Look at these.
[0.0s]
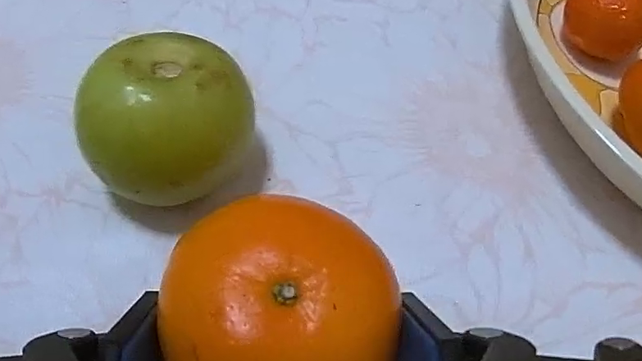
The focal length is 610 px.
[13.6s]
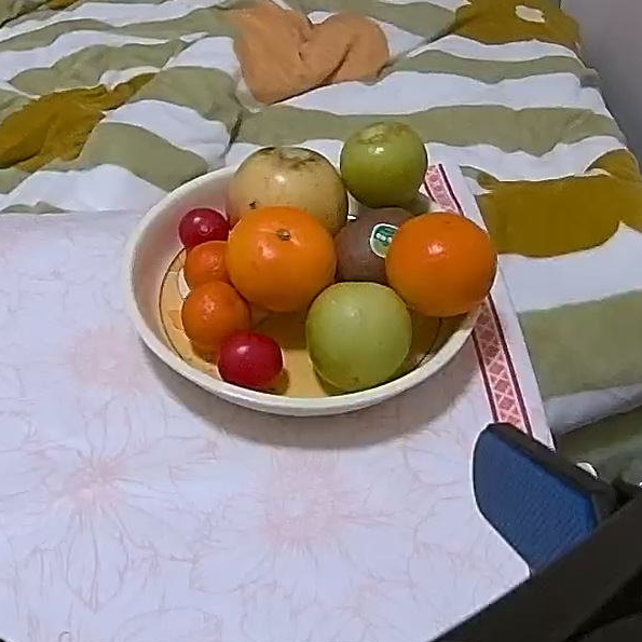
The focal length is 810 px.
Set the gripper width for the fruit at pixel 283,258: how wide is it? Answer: 5.6 centimeters
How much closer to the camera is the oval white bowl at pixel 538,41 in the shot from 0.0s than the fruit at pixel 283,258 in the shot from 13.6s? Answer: 22.3 centimeters
